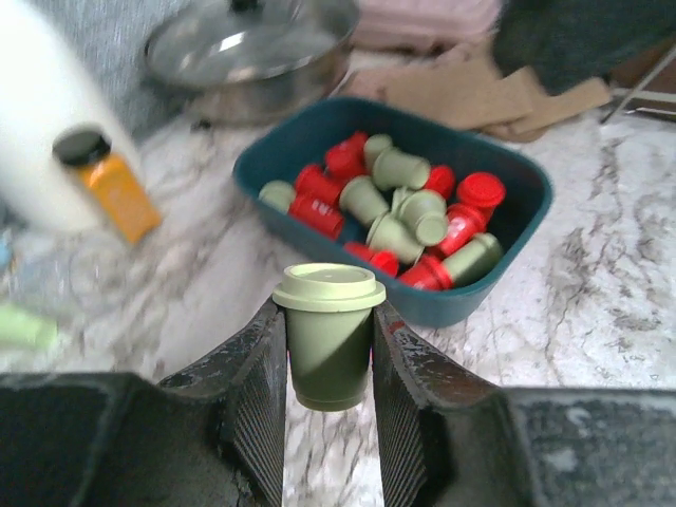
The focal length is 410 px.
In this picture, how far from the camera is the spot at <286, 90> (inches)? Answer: 18.1 in.
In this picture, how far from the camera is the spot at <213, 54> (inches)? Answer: 22.3 in.
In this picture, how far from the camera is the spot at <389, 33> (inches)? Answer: 21.8 in.
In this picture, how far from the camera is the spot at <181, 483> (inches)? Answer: 2.2 in.
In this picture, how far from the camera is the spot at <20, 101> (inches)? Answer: 12.9 in.
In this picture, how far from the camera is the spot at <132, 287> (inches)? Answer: 14.6 in.
